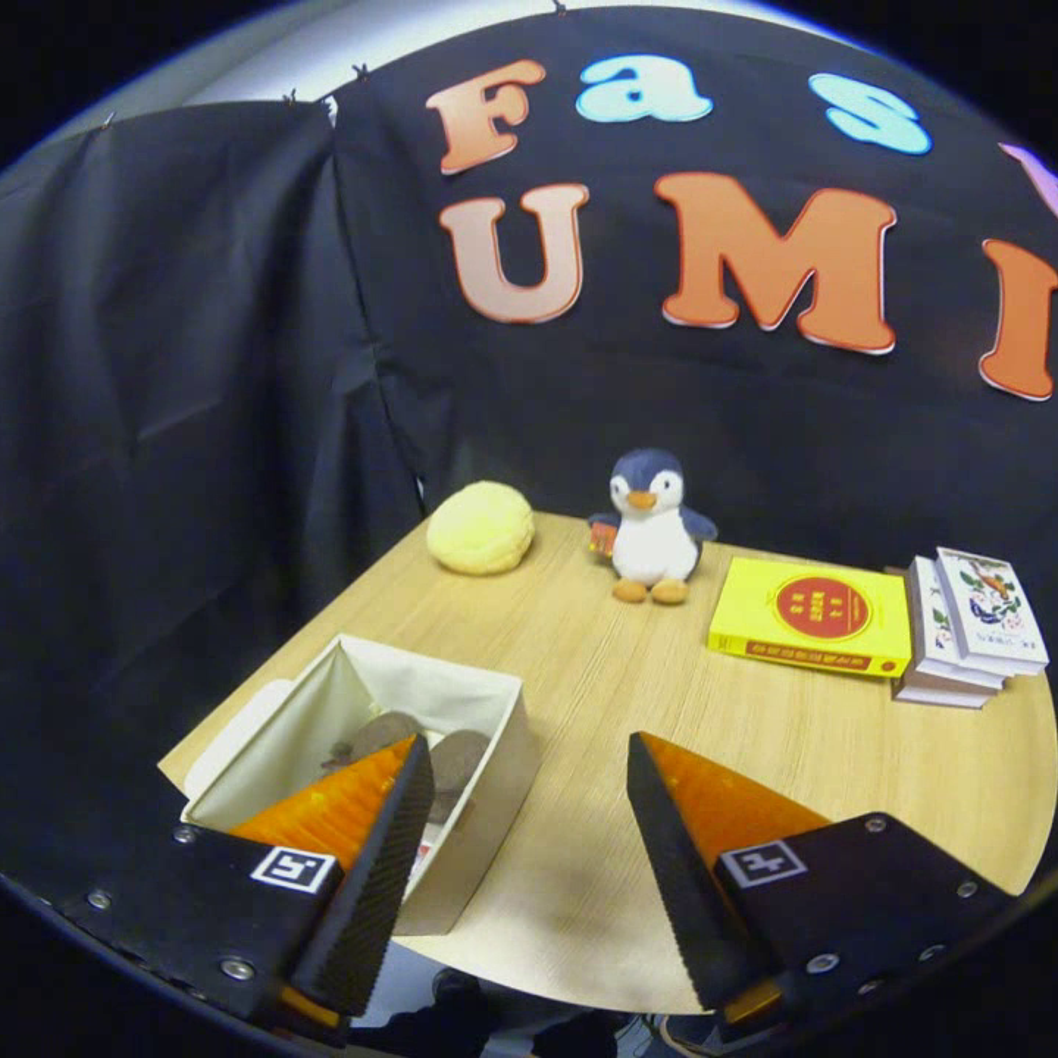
- Which way should the wrist shift in the image, left or right, to go from hovering above the yellow round plush to hovering above the yellow book?
A: right
B: left
- A
- Is it false or true that the penguin toy lies on the side of the yellow round plush opposite the right?
A: true
B: false
- B
- After spinning the image a full circle, would the yellow book lie right or left of centre?
A: right
B: left
- A
